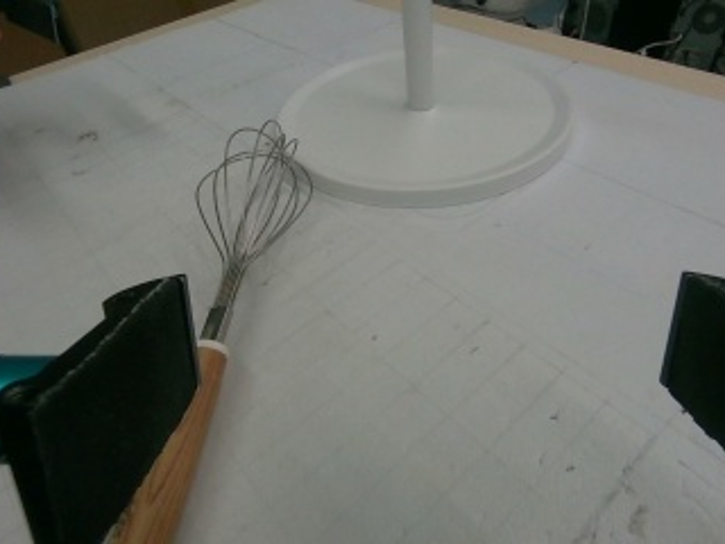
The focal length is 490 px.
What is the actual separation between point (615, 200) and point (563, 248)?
5.2 centimetres

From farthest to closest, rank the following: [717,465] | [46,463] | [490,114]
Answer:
[490,114] > [717,465] > [46,463]

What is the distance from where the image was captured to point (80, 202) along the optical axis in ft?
1.074

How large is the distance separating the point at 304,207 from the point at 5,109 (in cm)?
34.2

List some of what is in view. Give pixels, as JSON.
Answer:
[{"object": "handle", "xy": [173, 452]}]

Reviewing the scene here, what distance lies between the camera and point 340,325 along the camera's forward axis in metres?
0.229

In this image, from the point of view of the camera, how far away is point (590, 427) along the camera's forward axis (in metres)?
0.181

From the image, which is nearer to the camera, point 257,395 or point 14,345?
point 257,395

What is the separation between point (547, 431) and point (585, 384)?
28mm

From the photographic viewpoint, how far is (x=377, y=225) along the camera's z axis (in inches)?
10.91

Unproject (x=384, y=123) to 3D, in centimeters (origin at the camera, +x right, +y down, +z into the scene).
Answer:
(1.5, -10.2, 33.7)

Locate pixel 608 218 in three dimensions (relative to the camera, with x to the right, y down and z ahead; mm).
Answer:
(132, -29, 260)

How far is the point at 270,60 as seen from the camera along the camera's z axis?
464 millimetres

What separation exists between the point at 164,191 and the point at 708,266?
0.314 m

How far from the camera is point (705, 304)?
0.080m

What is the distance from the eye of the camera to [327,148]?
322 mm

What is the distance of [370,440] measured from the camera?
0.614 ft

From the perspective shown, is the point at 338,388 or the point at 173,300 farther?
the point at 338,388
